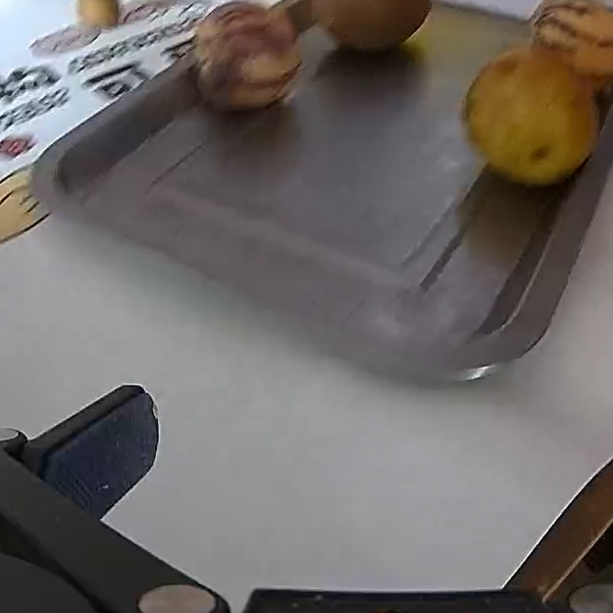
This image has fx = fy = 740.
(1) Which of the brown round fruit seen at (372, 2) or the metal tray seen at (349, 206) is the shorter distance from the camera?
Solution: The metal tray.
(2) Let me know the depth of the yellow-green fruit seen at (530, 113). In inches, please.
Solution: Approximately 10.4 inches.
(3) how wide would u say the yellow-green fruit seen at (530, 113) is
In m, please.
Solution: Somewhere near 0.052 meters.
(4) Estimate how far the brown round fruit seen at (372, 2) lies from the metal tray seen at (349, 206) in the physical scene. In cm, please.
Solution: Roughly 13.6 centimeters.
